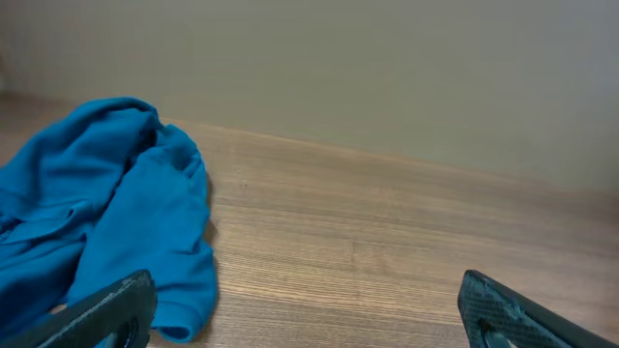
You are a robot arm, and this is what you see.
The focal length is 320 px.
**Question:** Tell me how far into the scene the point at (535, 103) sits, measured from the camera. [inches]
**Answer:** About 23.1 in

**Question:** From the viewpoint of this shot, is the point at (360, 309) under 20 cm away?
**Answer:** No

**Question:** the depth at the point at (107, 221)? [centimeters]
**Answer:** About 28.3 cm

